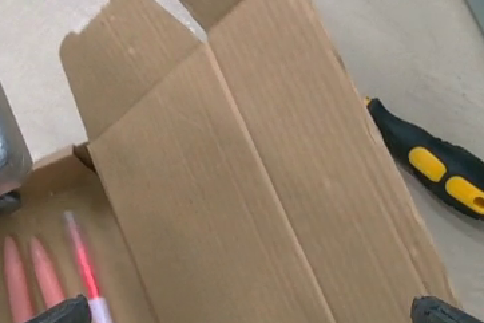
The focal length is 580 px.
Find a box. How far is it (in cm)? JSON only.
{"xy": [230, 185], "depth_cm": 24.4}
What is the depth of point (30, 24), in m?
0.374
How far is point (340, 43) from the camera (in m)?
0.371
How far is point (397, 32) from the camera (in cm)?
37.4
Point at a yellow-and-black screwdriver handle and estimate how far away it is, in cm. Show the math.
Location: (451, 172)
Opposite edges: (421, 182), (447, 143)
Size in pixels = √((447 − 421)² + (182 − 143)²) = 47 px
Actual size ≈ 2.6 cm
Distance from the camera = focal length × actual size ÷ size in pixels = 580 × 2.6 ÷ 47 = 32.1 cm
